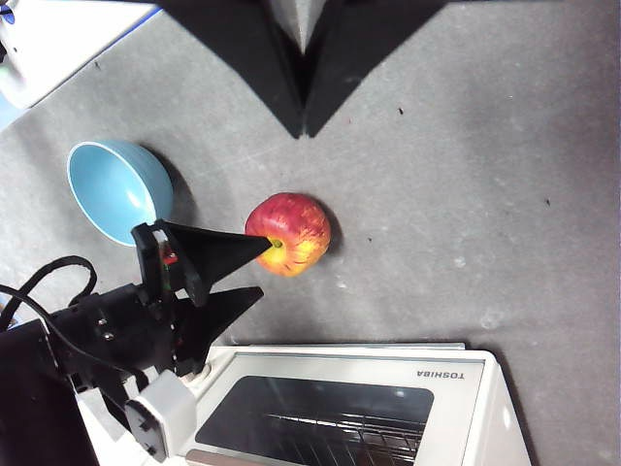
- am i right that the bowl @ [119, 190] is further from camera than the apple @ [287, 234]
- Yes
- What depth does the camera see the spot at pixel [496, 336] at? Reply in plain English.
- The spot at pixel [496, 336] is at a depth of 0.396 m.
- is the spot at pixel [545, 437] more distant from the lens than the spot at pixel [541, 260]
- Yes
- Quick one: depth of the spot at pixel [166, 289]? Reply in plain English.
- The estimated depth of the spot at pixel [166, 289] from the camera is 0.327 m.
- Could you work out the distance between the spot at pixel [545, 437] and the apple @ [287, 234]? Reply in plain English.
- The actual distance between the spot at pixel [545, 437] and the apple @ [287, 234] is close to 0.322 m.
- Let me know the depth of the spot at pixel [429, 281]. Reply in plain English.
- Along the camera's viewing axis, the spot at pixel [429, 281] is 0.401 m out.
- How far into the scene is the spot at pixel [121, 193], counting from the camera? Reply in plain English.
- The camera depth at the spot at pixel [121, 193] is 0.524 m.
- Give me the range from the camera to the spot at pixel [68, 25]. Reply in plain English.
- Seen from the camera, the spot at pixel [68, 25] lies at a depth of 0.450 m.
